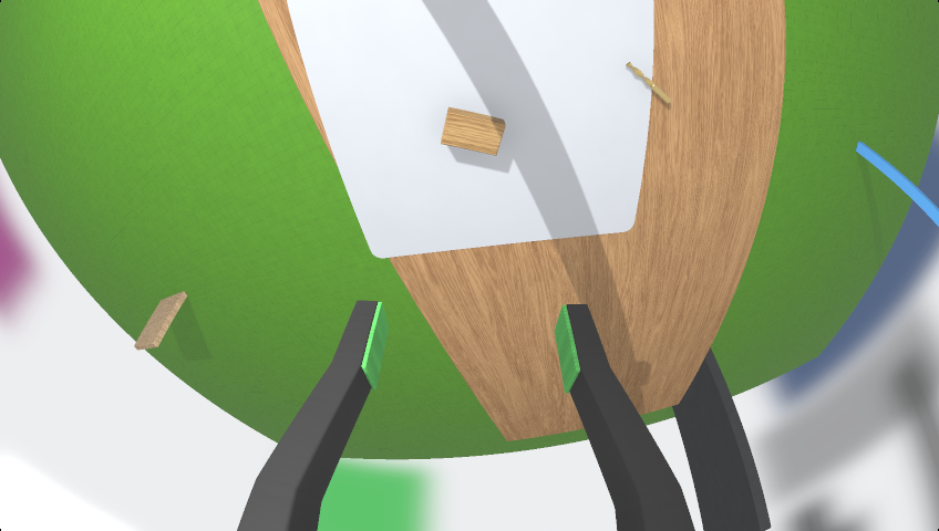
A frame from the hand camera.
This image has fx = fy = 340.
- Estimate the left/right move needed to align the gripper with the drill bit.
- 19.6 centimeters right.
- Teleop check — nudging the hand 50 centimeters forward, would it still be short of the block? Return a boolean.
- False
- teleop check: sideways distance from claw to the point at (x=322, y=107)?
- 17.2 centimeters left.
